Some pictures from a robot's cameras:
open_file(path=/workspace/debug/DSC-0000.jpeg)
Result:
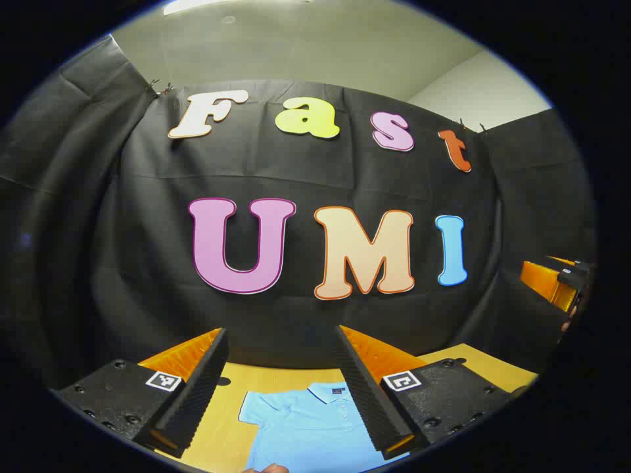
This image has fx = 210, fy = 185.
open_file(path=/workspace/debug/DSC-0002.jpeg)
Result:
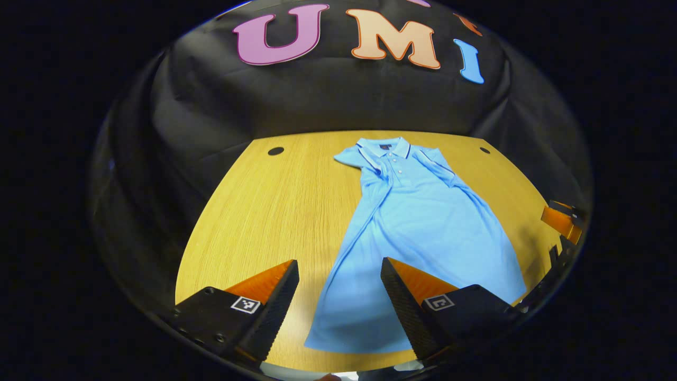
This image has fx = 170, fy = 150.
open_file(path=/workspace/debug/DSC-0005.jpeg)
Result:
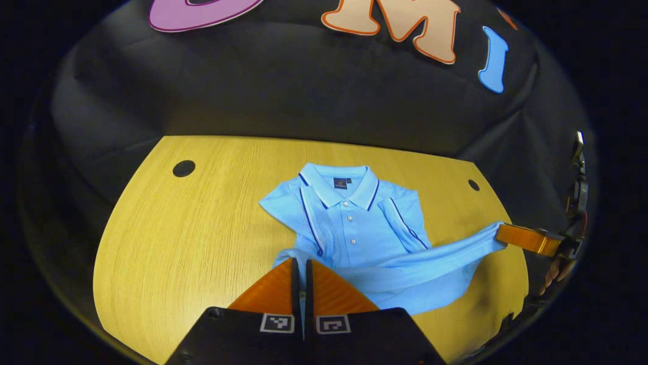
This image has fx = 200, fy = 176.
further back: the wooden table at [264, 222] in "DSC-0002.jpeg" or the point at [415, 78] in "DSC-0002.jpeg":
point at [415, 78] in "DSC-0002.jpeg"
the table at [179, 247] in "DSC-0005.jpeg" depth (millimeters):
225
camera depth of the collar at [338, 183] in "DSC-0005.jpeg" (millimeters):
396
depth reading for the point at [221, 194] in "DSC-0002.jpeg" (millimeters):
343
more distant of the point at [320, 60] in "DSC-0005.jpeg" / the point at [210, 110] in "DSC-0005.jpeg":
point at [210, 110] in "DSC-0005.jpeg"
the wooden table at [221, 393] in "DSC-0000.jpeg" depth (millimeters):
374
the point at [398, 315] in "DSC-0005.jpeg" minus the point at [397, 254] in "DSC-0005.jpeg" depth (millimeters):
-231
